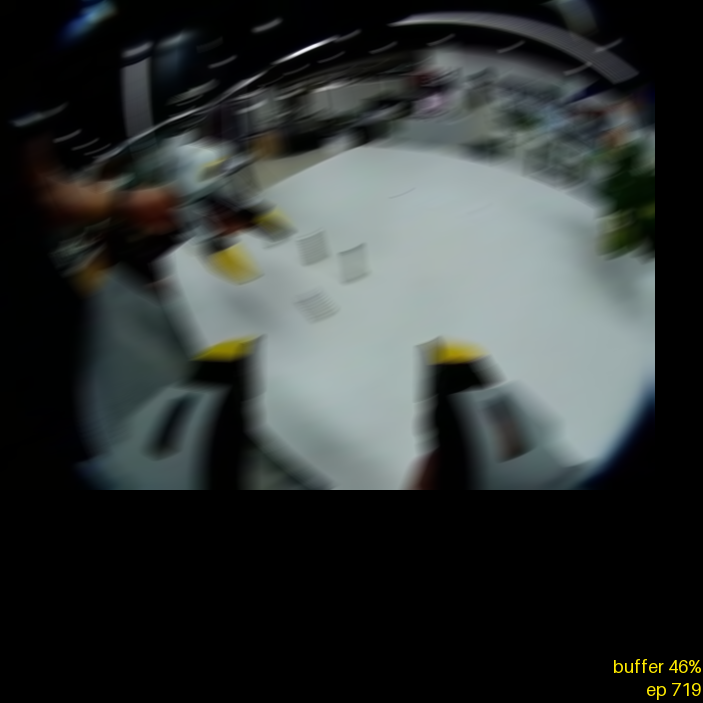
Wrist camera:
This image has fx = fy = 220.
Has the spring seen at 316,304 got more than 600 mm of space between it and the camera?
no

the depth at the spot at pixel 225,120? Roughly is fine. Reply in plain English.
Around 531 mm.

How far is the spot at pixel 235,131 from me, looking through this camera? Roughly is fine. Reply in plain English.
Approximately 519 mm.

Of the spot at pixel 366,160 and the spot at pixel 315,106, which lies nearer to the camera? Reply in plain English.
The spot at pixel 366,160 is the nearer one.

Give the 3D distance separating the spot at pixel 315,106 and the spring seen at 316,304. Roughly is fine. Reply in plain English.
6234 mm or so.

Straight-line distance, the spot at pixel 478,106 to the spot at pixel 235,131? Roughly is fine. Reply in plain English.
approx 2345 mm

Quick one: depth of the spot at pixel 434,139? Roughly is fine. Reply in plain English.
1080 mm.

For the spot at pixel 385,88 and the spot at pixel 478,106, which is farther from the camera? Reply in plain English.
The spot at pixel 385,88 is the farther one.

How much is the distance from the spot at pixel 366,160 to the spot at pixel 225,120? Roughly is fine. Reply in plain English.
Somewhere around 587 mm.

